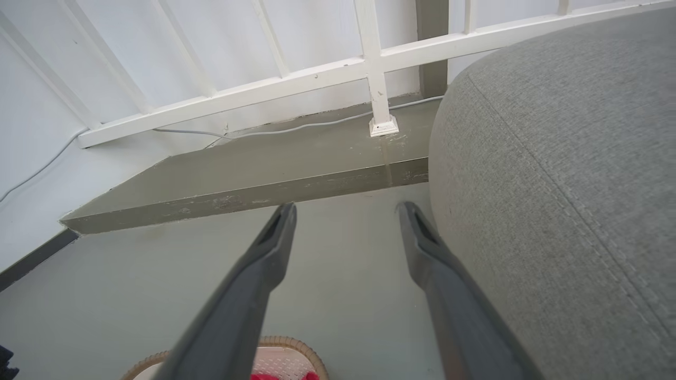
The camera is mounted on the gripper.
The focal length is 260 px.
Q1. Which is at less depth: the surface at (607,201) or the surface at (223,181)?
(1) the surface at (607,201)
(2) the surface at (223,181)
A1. (1) the surface at (607,201)

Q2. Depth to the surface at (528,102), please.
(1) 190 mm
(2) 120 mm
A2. (1) 190 mm

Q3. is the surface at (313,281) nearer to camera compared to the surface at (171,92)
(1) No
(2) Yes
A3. (2) Yes

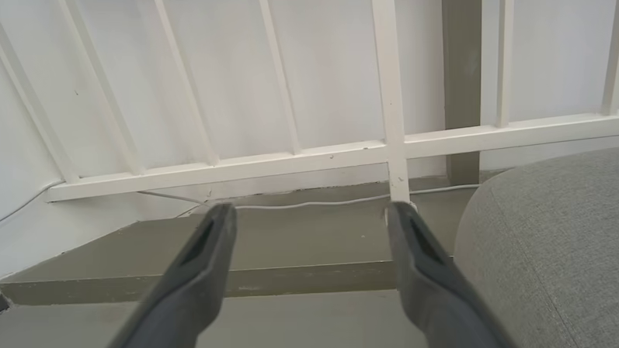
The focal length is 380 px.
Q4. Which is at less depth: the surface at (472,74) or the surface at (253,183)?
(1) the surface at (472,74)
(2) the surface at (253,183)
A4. (1) the surface at (472,74)

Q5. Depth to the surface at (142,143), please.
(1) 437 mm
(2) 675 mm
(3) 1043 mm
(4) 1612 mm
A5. (3) 1043 mm

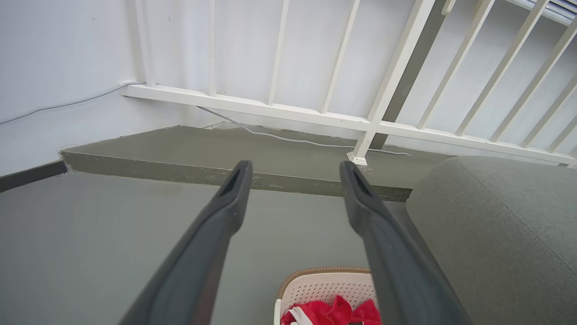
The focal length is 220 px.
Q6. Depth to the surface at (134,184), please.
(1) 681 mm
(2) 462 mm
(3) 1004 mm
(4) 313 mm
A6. (1) 681 mm

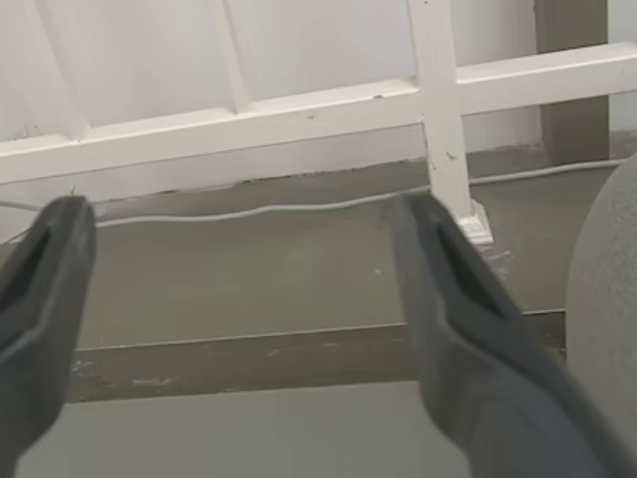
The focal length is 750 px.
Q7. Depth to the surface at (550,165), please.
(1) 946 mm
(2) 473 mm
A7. (1) 946 mm

